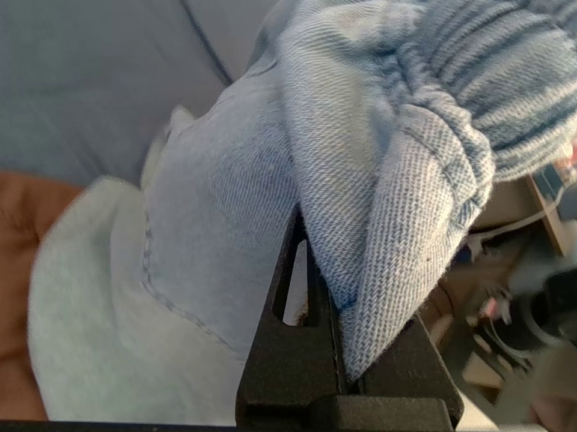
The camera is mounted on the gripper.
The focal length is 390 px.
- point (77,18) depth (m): 0.446
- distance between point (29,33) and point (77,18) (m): 0.056
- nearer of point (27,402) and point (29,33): point (27,402)
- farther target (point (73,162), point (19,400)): point (73,162)
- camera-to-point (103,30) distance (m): 0.460
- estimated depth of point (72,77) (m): 0.423
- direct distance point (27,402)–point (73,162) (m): 0.224
